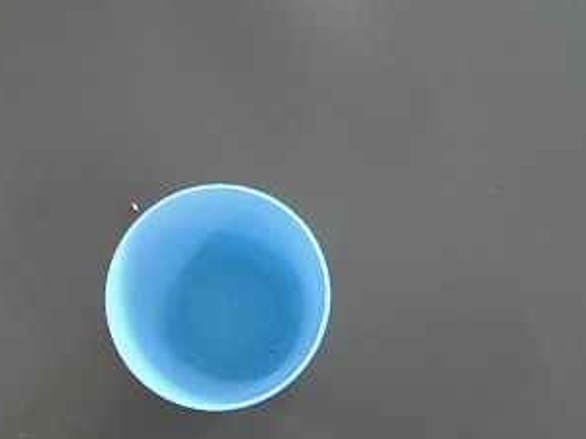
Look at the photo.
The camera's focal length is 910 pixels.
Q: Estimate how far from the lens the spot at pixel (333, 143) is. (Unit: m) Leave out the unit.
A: 0.398
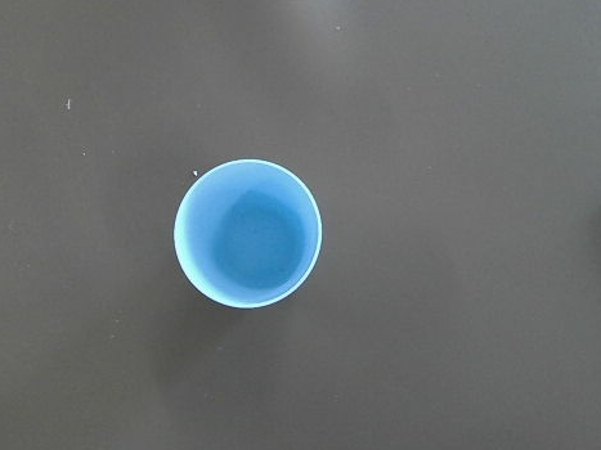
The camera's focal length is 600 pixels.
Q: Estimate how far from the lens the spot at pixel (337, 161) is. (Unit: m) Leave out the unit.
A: 0.394
